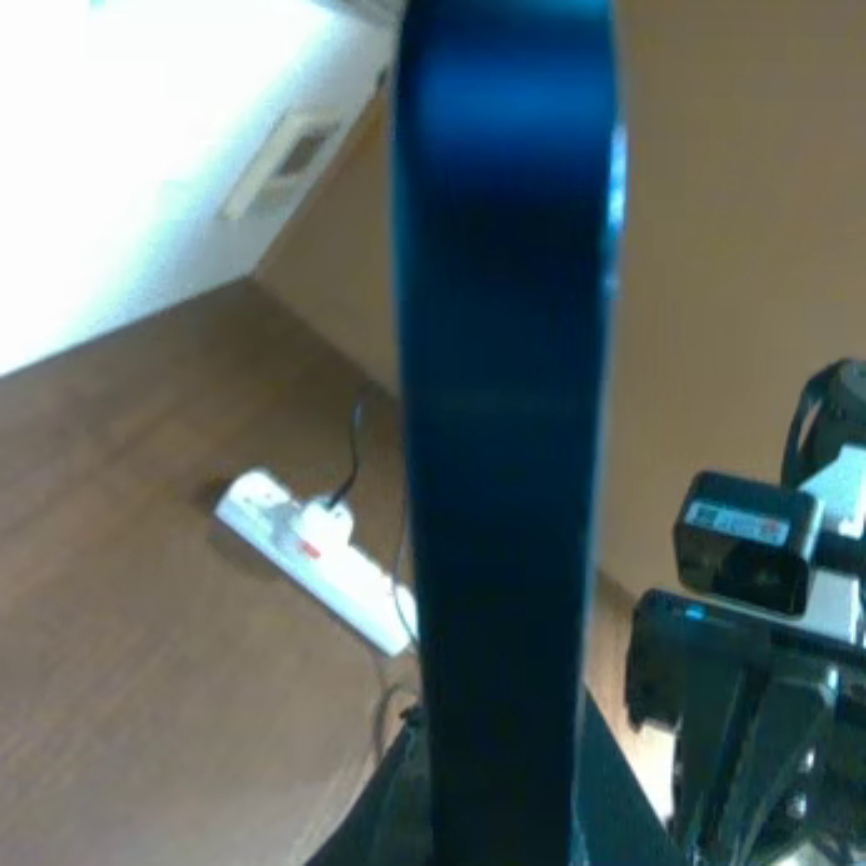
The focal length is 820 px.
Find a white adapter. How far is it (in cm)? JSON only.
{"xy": [301, 531], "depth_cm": 67.3}
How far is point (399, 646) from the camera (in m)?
0.719
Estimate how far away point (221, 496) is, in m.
0.718
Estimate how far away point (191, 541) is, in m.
0.659
